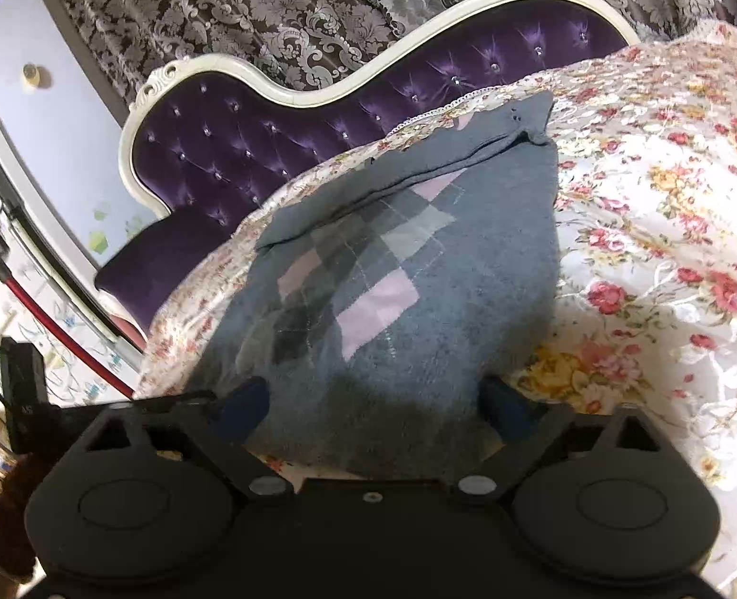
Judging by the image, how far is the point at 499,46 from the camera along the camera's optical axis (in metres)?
0.489

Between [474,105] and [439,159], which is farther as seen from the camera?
[474,105]

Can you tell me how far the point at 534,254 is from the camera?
0.589ft

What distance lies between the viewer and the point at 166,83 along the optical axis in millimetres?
722

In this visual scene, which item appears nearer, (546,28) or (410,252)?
(410,252)

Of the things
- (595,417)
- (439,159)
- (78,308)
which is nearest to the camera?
(595,417)

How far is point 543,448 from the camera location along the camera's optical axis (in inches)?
2.56

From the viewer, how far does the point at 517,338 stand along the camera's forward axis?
142 millimetres

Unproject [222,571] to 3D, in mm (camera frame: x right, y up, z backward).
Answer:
(-20, -38, -35)

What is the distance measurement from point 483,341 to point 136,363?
126.4cm

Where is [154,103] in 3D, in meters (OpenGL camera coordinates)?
(-0.586, 0.532, -0.730)

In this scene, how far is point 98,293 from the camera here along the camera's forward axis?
665mm

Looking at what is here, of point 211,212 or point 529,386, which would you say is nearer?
point 529,386

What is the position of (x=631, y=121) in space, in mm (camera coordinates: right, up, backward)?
(239, 164, -227)

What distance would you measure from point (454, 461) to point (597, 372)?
2.59 inches

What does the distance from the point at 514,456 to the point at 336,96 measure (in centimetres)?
80.4

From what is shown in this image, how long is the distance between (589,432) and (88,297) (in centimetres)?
134.3

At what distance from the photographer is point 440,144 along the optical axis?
16.03 inches

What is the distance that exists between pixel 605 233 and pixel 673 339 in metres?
0.089

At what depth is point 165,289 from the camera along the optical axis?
0.706m

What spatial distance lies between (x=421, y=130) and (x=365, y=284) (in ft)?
1.340

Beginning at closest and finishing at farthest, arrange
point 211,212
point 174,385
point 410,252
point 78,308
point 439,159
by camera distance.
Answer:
point 410,252, point 174,385, point 439,159, point 211,212, point 78,308

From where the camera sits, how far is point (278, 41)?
2.069 feet
